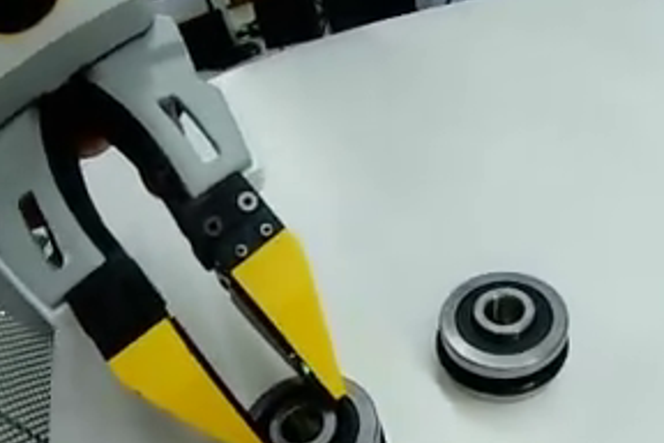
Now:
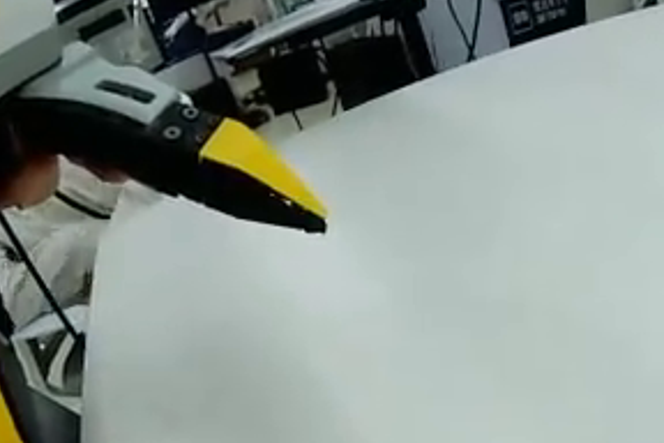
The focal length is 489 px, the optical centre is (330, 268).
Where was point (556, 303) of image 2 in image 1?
[461, 183]
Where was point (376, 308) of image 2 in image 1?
[316, 180]
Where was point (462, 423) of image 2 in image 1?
[365, 257]
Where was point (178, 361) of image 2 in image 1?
[151, 220]
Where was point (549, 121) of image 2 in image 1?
[499, 56]
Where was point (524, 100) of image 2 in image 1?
[483, 38]
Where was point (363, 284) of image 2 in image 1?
[308, 165]
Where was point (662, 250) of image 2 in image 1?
[564, 155]
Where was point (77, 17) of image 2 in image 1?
out of view
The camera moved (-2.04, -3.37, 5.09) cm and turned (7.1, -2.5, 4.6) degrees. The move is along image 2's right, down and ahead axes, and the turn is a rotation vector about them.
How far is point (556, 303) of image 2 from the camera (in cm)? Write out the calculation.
Match in image 1: (461, 183)
Lens distortion: too large to triangulate
Depth ≈ 18.8 cm
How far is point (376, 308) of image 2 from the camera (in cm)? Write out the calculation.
Match in image 1: (316, 180)
Lens distortion: small
With the camera's turn undone = (316, 180) rotated by (-7.1, 2.5, -4.6) degrees = (333, 242)
Parallax in y = 242 − 308 = -66 px
Pixels from centre = 242 − 268 = -26 px
Depth = (focal length × move down − pixels from centre × move ahead) / parallax = (489 × (-3.37) − (-26) × 5.09) / (-66) = (-1647.93 − (-132.34)) / (-66) = -1515.59 / (-66) = 23.0 cm
